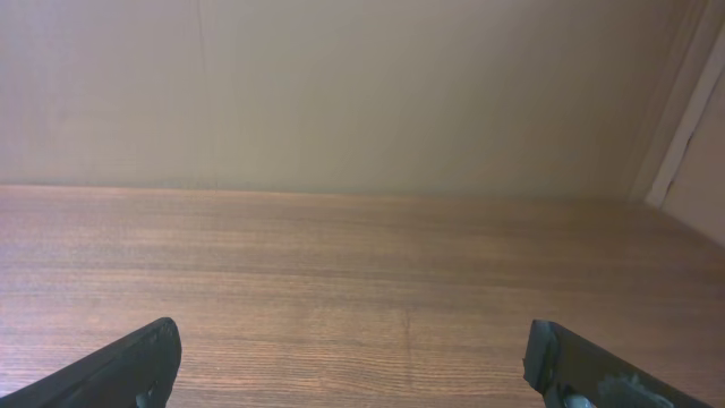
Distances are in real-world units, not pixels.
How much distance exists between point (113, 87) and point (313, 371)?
541mm

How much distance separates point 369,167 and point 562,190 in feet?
1.157

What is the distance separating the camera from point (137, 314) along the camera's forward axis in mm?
358

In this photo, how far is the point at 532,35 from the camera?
0.550 metres

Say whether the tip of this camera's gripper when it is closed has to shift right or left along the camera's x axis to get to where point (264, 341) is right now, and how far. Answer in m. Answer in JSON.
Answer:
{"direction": "left", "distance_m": 0.086}

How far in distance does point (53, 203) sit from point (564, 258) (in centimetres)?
75.1

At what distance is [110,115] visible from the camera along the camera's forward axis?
23.18 inches

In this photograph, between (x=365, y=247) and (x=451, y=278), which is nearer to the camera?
(x=451, y=278)

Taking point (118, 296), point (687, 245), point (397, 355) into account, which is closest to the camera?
point (397, 355)

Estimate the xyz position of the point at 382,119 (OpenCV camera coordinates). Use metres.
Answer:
(0.039, -0.137, 0.602)

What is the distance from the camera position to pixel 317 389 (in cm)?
29.1

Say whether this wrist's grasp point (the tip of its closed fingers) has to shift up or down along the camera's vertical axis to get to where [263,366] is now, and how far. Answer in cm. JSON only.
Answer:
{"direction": "down", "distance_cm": 10.3}

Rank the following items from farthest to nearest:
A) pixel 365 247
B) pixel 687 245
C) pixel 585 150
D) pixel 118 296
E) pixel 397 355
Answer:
pixel 585 150 → pixel 687 245 → pixel 365 247 → pixel 118 296 → pixel 397 355

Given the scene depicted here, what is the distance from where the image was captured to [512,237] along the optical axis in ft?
1.716

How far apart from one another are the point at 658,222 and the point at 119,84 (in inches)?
34.70

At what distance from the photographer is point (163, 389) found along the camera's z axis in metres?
0.086

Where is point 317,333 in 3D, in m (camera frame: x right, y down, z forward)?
(-0.038, 0.123, 0.345)

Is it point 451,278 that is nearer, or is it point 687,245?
point 451,278

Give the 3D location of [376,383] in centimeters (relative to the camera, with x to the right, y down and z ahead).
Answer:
(1.5, 14.7, 29.8)

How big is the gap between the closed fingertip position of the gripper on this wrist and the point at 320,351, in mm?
253

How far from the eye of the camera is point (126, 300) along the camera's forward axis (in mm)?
374

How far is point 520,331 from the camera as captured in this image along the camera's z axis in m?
0.356

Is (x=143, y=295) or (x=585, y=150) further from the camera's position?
(x=585, y=150)

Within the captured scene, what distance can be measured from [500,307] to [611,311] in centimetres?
12.0

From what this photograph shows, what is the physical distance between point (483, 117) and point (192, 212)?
0.485 meters

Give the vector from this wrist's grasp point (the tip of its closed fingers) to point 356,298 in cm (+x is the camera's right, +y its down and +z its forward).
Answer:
(-0.2, 6.7, 29.8)

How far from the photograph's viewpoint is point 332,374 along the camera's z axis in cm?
30.5
